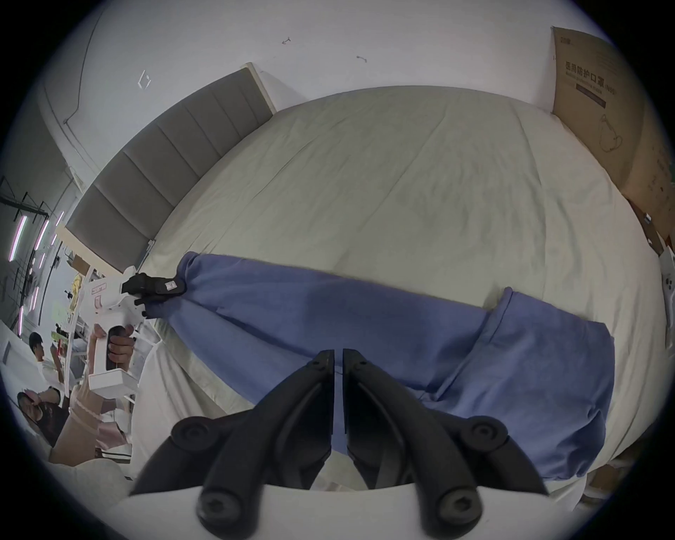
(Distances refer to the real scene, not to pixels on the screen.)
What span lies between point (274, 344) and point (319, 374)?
141 mm

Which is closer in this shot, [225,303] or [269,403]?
[269,403]

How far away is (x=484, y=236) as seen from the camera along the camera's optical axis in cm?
18.8

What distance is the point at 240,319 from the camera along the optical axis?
225 mm

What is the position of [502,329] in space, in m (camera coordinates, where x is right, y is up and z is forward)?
(0.137, -0.049, 0.124)

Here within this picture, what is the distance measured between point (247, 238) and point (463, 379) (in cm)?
33.6

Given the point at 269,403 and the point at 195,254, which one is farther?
the point at 195,254

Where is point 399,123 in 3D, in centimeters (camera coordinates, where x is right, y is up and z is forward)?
(14.7, 34.9, 37.8)

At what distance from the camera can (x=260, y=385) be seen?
177mm

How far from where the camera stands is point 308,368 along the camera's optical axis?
85mm

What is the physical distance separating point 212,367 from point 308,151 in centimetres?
45.7

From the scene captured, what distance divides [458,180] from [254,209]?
35.3 cm

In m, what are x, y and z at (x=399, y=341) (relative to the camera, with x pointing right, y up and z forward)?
(0.054, -0.061, 0.160)

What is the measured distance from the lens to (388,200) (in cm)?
25.6

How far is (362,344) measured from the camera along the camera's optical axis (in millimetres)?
169

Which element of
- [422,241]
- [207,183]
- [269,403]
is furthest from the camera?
[207,183]

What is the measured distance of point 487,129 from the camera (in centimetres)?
29.5

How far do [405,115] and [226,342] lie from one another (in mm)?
619

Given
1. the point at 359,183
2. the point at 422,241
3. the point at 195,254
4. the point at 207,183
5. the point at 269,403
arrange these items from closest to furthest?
1. the point at 269,403
2. the point at 422,241
3. the point at 359,183
4. the point at 195,254
5. the point at 207,183

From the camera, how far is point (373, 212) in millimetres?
253

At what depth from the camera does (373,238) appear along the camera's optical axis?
0.23 metres

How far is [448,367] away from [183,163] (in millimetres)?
976
